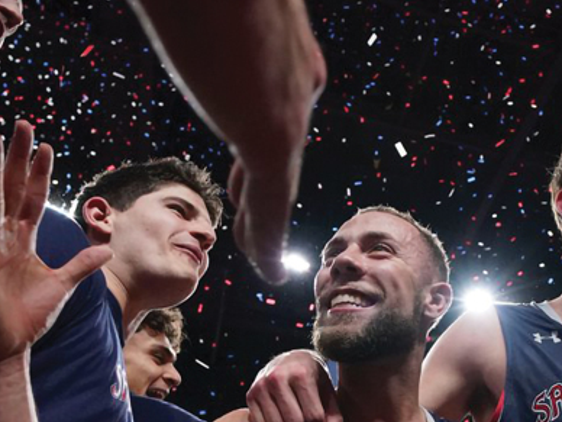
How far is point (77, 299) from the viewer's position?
1.34 meters

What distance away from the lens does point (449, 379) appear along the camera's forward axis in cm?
188

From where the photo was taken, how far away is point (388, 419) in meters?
1.74

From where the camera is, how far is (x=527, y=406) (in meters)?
1.68

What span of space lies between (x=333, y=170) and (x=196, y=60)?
4.60 meters

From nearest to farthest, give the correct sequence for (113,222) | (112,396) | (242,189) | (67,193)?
1. (242,189)
2. (112,396)
3. (113,222)
4. (67,193)

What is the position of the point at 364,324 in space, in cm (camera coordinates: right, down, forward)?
(20, 27, 182)

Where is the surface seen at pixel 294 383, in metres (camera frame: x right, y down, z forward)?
(0.03, 0.37, 1.61)

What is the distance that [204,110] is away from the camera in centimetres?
46

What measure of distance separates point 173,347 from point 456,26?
7.99 ft

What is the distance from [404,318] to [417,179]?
344 centimetres

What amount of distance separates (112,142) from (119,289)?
283 cm

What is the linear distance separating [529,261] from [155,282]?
4204mm

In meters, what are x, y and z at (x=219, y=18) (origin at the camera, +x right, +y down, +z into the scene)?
(-0.03, -0.10, 0.42)

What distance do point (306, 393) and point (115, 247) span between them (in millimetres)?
864

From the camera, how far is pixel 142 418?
2.41 metres

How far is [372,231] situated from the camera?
80.9 inches

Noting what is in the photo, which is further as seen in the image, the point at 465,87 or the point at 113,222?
the point at 465,87

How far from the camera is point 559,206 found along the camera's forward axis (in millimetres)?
2291

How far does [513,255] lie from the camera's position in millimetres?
5703

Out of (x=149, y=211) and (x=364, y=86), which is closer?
(x=149, y=211)

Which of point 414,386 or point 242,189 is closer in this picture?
point 242,189

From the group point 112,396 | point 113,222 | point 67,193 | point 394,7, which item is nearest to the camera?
point 112,396
